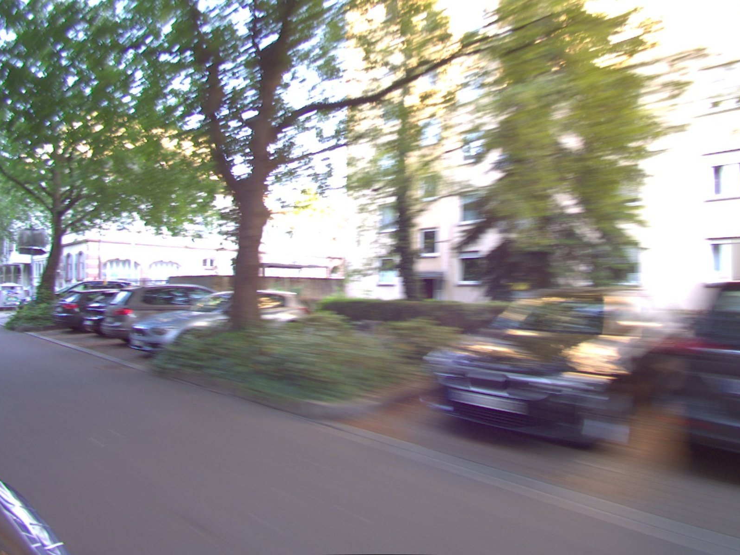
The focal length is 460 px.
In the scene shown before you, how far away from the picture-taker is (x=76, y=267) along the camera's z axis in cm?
3460

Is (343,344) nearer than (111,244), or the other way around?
(343,344)

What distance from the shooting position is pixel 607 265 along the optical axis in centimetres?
1336

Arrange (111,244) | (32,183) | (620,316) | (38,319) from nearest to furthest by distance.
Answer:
(620,316) → (38,319) → (32,183) → (111,244)

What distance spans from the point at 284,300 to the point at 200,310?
2.08 meters

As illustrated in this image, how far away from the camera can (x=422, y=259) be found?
1549cm

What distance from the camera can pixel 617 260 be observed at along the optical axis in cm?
1309

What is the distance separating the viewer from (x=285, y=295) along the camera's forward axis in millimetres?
12254

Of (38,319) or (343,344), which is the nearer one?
(343,344)

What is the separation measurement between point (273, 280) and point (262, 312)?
38.0 m

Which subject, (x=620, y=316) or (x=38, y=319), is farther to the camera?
(x=38, y=319)

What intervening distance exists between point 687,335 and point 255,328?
250 inches

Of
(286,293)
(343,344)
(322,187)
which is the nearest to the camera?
(343,344)

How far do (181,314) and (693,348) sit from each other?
31.8 feet

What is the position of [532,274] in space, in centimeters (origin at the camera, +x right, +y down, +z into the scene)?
(452, -8, 1274)

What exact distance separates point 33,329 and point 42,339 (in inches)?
101

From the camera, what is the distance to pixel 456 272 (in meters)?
21.8

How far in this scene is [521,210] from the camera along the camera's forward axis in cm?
1194

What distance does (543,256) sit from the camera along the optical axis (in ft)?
40.8

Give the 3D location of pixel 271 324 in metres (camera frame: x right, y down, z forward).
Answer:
(-1.87, 0.87, 8.85)

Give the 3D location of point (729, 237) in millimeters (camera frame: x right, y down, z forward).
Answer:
(11649, -1268, 14624)

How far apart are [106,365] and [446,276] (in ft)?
51.3

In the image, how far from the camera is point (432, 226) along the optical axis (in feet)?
75.7
